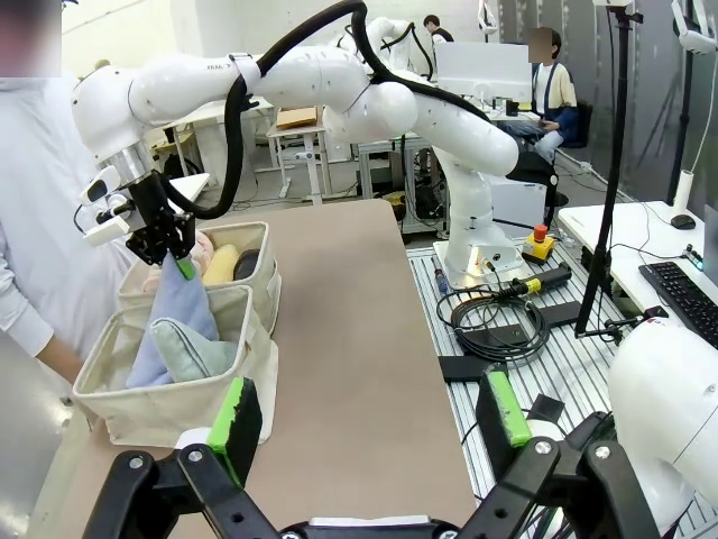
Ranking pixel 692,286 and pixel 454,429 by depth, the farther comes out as pixel 692,286.
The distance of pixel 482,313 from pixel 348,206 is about 50.1 cm.
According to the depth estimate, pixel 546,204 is 245.1 cm from the camera.
